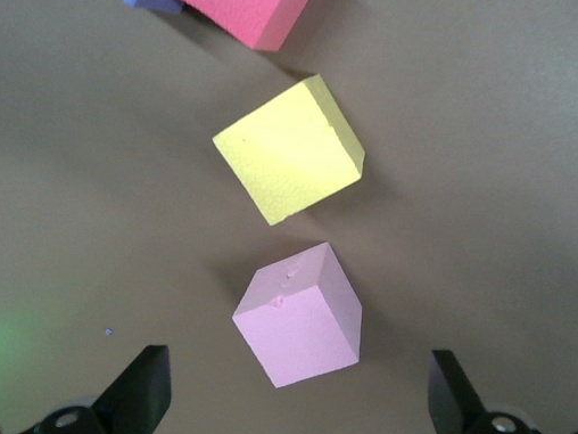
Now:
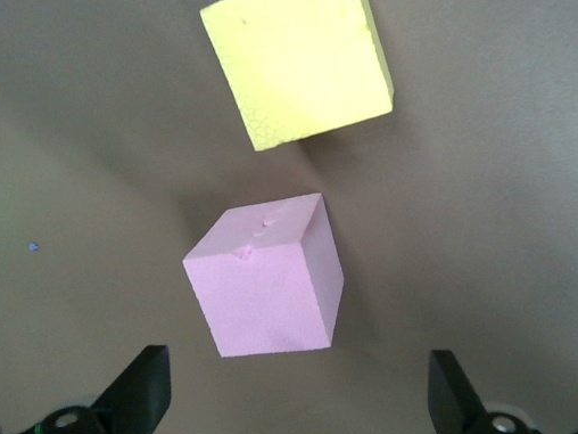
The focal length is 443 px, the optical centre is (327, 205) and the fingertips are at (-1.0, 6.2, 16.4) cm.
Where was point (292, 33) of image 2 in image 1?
[279, 140]
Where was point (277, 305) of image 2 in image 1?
[310, 337]
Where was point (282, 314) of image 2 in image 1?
[316, 344]
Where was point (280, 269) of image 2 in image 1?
[307, 309]
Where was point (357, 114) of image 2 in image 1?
[337, 185]
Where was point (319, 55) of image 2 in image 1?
[300, 151]
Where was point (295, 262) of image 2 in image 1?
[317, 301]
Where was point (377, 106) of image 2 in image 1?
[349, 177]
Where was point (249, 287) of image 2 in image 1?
[286, 327]
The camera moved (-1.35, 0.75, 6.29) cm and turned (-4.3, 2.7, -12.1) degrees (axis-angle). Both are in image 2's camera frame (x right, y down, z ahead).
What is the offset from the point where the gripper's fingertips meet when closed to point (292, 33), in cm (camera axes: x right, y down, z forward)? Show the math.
Match in image 1: (279, 140)
Lens distortion: small
Without the rotation = (279, 140) rotated by (4.3, -2.7, 12.1) degrees = (276, 94)
Parallax in y = 94 - 33 = 61 px
Pixels from centre = 94 - 205 = -111 px
Depth = (focal length * move down - pixels from centre * move ahead) / parallax = (443 * 0.75 - (-111) * 6.29) / 61 = (332.25 - (-698.19)) / 61 = 1030.44 / 61 = 16.9 cm
Right of the camera = (x - centre x) * depth / focal length = (292 - 327) * 16.9 / 443 = -1.3 cm
Down from the camera = (y - centre y) * depth / focal length = (33 - 205) * 16.9 / 443 = -6.6 cm
From the fingertips = (right, down, depth) - fingertips = (-1.3, -6.6, 16.9) - (-1.0, 6.2, 16.4) = (-0.3, -12.8, 0.5) cm
Is that point where the fingertips would close? no
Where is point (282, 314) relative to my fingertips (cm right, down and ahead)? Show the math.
Match in image 1: (316, 344)
Lens distortion: small
Without the rotation = (316, 344) rotated by (4.3, -2.7, 12.1) degrees = (271, 301)
Parallax in y = 301 - 314 = -13 px
Pixels from centre = 301 - 205 = 96 px
Depth = (focal length * move down - pixels from centre * move ahead) / parallax = (443 * 0.75 - 96 * 6.29) / (-13) = (332.25 - 603.84) / (-13) = -271.59 / (-13) = 20.9 cm
Right of the camera = (x - centre x) * depth / focal length = (282 - 327) * 20.9 / 443 = -2.1 cm
Down from the camera = (y - centre y) * depth / focal length = (314 - 205) * 20.9 / 443 = 5.1 cm
From the fingertips = (right, down, depth) - fingertips = (-2.1, 5.1, 20.9) - (-1.0, 6.2, 16.4) = (-1.1, -1.1, 4.5) cm
Is that point where the fingertips would close? no
